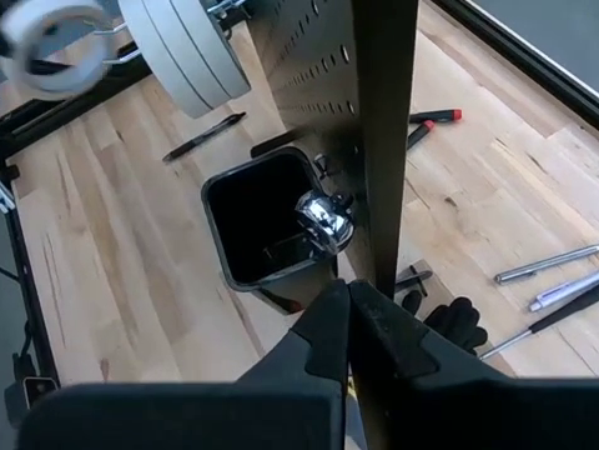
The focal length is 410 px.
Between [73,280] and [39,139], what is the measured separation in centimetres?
28.5

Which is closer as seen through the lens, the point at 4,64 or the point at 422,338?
the point at 422,338

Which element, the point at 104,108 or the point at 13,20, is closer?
the point at 13,20

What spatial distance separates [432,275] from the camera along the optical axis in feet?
1.486

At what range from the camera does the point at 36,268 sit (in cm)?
57.3

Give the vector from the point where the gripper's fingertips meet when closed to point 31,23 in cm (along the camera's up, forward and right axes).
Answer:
(17.3, 20.3, -21.8)

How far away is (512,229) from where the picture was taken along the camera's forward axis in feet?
1.494

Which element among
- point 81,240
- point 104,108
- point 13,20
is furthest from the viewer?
point 104,108

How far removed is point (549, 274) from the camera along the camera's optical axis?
16.81 inches

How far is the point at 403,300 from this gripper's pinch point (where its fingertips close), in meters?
0.354

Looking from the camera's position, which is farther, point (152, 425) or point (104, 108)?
point (104, 108)

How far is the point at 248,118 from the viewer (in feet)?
1.995

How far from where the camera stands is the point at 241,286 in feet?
0.867

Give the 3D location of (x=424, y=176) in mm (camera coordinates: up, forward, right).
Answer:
(61, 506, 159)

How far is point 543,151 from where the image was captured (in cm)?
48.6

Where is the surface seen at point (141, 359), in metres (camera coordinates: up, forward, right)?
(-0.160, 0.485, -0.188)

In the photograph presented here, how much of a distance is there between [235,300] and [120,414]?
1.529ft

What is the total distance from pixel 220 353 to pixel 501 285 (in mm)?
323

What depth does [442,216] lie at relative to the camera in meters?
0.480

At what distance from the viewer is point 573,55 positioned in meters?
1.496

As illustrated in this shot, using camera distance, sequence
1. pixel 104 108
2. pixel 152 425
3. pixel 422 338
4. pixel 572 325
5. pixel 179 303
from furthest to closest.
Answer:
pixel 104 108
pixel 179 303
pixel 572 325
pixel 422 338
pixel 152 425

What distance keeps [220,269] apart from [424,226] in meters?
0.258

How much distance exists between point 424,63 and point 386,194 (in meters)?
0.471

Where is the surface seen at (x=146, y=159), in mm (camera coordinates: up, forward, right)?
(99, 615, -230)

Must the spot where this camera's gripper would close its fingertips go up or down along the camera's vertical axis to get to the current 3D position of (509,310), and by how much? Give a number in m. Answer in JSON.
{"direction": "down", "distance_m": 0.072}

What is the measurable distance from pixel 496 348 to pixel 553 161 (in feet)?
0.784

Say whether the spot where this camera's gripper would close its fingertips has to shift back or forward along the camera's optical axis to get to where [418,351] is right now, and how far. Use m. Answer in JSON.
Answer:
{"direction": "back", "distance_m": 0.043}
